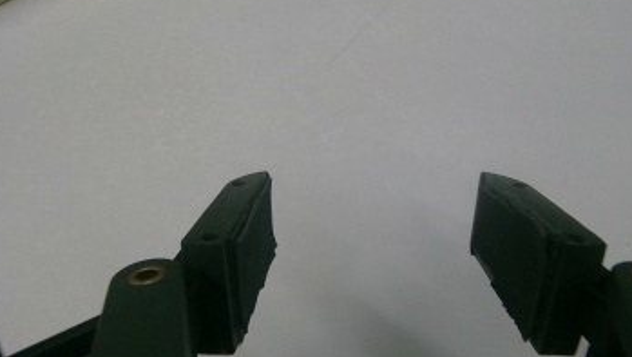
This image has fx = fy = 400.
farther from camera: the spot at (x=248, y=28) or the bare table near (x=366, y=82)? The spot at (x=248, y=28).
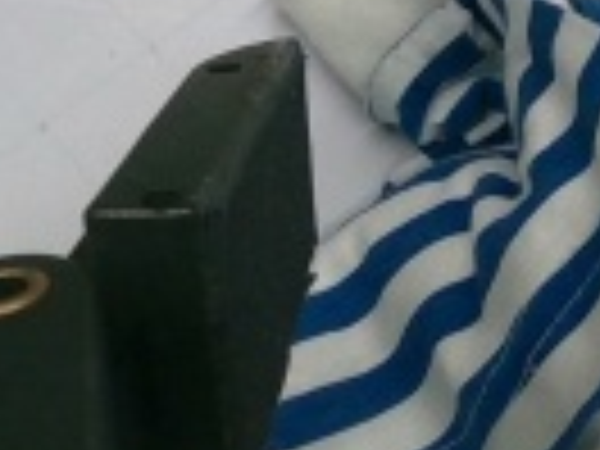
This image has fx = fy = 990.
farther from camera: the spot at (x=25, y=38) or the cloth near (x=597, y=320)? The spot at (x=25, y=38).
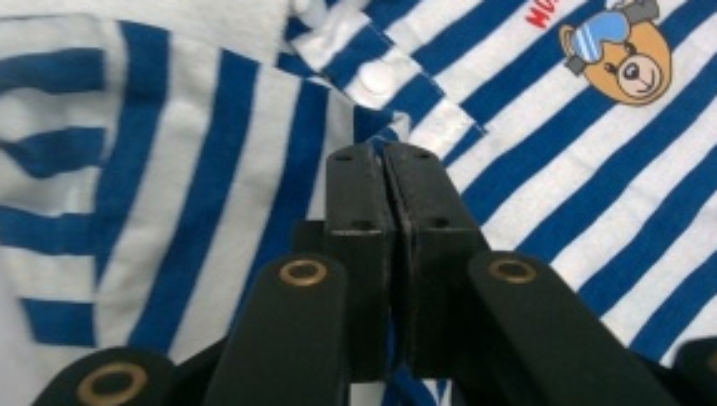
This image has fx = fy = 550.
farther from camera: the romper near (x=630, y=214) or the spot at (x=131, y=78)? The romper near (x=630, y=214).
